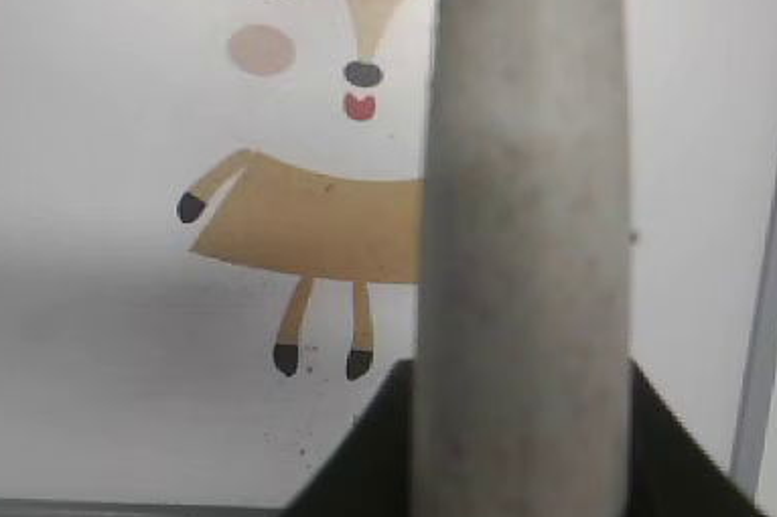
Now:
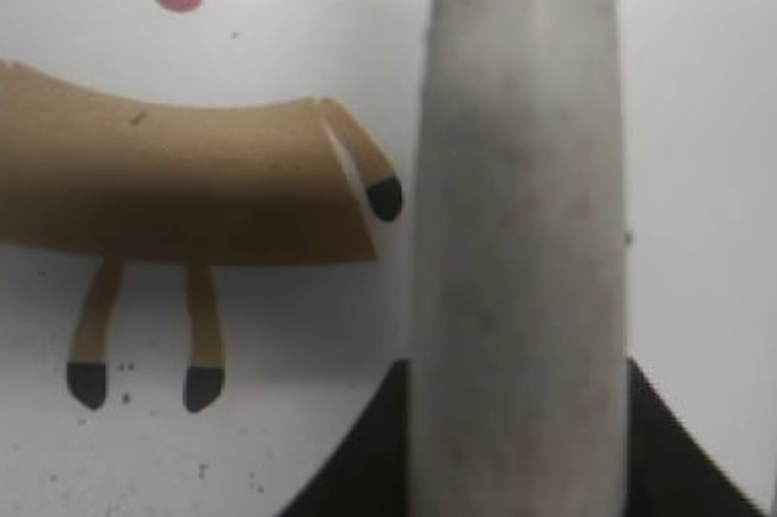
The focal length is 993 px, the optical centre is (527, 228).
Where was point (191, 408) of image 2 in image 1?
[350, 377]
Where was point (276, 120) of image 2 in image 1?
[414, 190]
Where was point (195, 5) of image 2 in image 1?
[369, 117]
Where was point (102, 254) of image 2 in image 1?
[300, 274]
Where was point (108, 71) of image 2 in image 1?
[313, 158]
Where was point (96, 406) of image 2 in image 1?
[290, 374]
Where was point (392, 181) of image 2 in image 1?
hidden
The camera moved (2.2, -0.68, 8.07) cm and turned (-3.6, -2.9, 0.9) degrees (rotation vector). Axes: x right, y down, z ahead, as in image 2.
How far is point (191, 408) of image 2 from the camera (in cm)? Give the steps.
Match in image 1: (350, 377)
Lens distortion: small
Corrected for the turn = (350, 377) rotated by (3.6, 2.9, -0.9) degrees = (404, 315)
Disparity in x = 404 - 191 = 213 px
Pixels from centre = 404 - 527 = -123 px
Depth = (focal length * move right - pixels from centre * move ahead) / disparity = (993 * 2.2 - (-123) * 8.07) / 213 = (2184.6 - (-992.61)) / 213 = 3177.21 / 213 = 14.9 cm
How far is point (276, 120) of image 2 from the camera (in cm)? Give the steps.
Match in image 1: (414, 190)
Lens distortion: small
Corrected for the turn = (414, 190) rotated by (3.6, 2.9, -0.9) degrees = (463, 129)
Disparity in x = 463 - 276 = 187 px
Pixels from centre = 463 - 527 = -64 px
Depth = (focal length * move right - pixels from centre * move ahead) / disparity = (993 * 2.2 - (-64) * 8.07) / 187 = (2184.6 - (-516.48)) / 187 = 2701.08 / 187 = 14.4 cm
